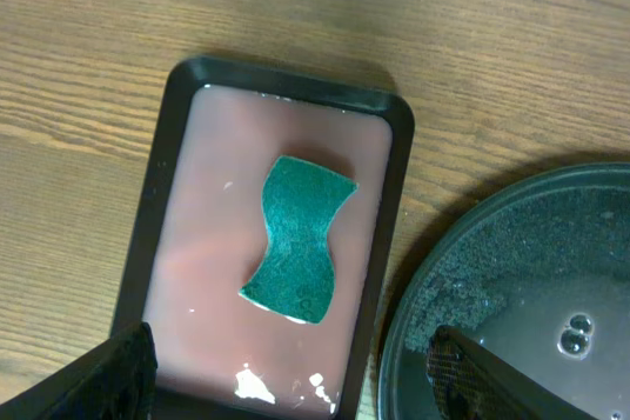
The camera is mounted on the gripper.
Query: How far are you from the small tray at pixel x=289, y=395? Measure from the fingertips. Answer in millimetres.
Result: roughly 244 mm
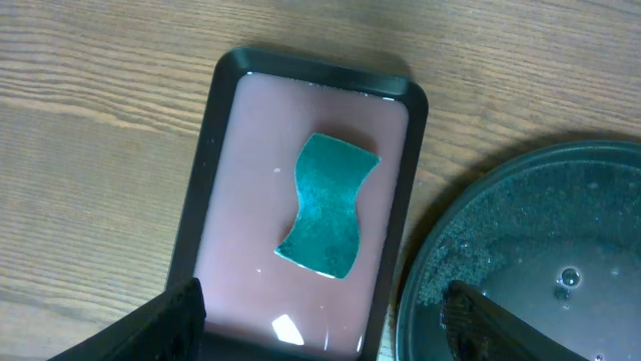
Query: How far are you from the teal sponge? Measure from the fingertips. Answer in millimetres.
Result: roughly 189 mm
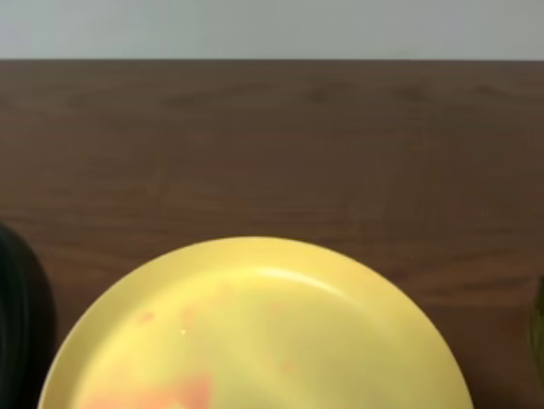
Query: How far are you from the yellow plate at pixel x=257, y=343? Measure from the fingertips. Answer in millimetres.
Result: roughly 211 mm
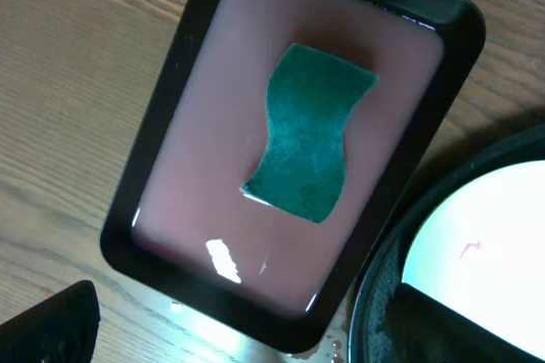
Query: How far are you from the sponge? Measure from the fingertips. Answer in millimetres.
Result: roughly 164 mm
